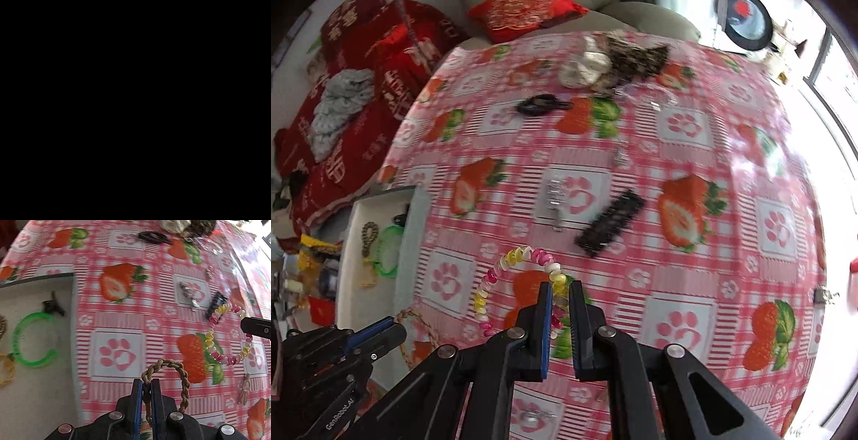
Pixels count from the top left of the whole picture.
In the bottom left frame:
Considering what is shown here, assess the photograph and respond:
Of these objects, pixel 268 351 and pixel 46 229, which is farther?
pixel 46 229

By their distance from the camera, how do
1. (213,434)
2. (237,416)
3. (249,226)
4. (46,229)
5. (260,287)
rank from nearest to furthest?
(213,434) → (237,416) → (46,229) → (260,287) → (249,226)

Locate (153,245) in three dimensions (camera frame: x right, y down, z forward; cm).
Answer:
(3.4, -18.3, 31.6)

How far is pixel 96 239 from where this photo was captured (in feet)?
0.985

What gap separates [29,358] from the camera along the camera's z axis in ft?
0.619

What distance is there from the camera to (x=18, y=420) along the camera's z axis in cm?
15.4

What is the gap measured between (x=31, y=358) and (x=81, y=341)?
7.7 cm

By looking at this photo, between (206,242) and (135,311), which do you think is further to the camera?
(206,242)

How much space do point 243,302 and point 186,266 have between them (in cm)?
14.7

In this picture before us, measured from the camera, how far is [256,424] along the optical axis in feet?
0.648

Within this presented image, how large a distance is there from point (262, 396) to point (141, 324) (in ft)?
0.873

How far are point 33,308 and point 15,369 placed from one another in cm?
9.4

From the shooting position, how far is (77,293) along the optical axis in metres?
0.245

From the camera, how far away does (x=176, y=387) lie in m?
0.210

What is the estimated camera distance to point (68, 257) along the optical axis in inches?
10.72

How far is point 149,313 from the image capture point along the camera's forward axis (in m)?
0.248

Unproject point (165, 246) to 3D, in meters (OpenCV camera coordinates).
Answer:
(0.063, -0.184, 0.321)
